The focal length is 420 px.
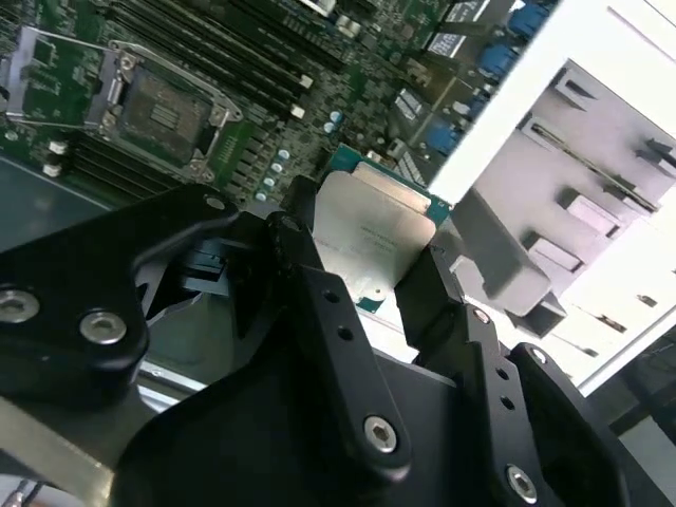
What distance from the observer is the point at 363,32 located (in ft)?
0.944

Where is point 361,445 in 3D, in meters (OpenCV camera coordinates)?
(0.004, 0.027, 0.058)

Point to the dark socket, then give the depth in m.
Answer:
[157, 105], 0.311 m

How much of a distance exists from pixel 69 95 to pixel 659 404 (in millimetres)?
1714

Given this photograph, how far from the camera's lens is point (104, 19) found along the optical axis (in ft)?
0.939

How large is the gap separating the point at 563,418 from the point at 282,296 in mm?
71

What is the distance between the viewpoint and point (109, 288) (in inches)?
2.68

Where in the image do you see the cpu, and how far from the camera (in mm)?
(371, 227), 141 mm

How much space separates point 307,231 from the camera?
0.113m

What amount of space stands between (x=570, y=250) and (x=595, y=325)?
11.4 centimetres

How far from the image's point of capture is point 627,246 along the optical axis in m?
0.393

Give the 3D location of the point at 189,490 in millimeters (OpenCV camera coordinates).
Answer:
(-18, 30, 52)

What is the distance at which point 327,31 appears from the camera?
0.290 metres

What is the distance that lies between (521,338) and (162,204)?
434 millimetres

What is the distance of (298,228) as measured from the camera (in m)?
0.113

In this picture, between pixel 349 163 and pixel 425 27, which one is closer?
pixel 349 163

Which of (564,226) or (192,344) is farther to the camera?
(564,226)

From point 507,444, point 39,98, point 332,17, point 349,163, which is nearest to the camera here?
point 507,444

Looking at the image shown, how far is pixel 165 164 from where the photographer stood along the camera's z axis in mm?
334
